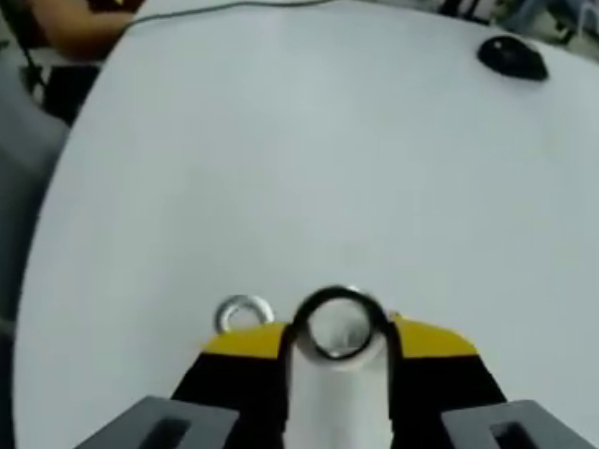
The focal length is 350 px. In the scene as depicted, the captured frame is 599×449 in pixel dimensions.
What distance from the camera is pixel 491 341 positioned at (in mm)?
207

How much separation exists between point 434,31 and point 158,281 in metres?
0.404

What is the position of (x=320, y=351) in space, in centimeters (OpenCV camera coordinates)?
(0.8, 5.1, 13.4)

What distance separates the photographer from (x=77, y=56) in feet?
1.441

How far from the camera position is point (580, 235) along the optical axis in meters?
0.249

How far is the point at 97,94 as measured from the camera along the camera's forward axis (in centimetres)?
27.3

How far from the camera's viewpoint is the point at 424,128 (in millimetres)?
285

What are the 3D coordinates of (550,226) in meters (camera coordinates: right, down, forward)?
(0.219, 0.010, 0.251)

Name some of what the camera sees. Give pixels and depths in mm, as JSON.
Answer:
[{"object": "washer", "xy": [340, 295], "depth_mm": 136}]

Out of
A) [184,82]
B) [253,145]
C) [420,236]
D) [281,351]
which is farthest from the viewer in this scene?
[184,82]

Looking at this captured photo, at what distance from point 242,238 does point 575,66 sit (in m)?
0.564

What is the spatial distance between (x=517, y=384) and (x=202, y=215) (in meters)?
0.251

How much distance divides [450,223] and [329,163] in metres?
0.104

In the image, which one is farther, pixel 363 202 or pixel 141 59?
pixel 141 59

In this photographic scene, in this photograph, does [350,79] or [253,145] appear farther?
[350,79]

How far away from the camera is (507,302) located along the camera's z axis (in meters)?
0.220

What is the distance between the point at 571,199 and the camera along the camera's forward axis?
0.267 metres

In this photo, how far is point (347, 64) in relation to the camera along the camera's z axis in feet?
1.029
